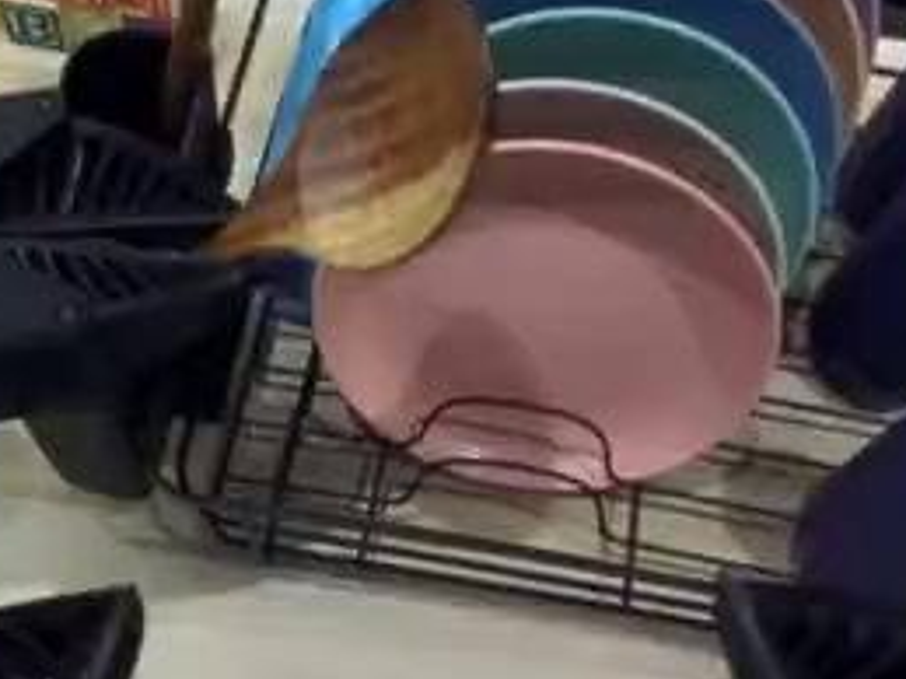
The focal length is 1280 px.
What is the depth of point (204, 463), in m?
0.55
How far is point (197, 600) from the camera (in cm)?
52.8
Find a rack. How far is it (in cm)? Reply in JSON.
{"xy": [680, 544], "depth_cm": 54.8}
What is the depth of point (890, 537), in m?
0.47
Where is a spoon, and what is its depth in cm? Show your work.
Position in the image: (365, 134)
Endpoints: (314, 257), (471, 13)
Span in pixels = sqrt((471 - 314)**2 + (257 - 13)**2) = 290 px
Real span ~ 7.3 cm
Depth = focal length * real span / span in pixels = 1280 * 7.3 / 290 = 32.2 cm
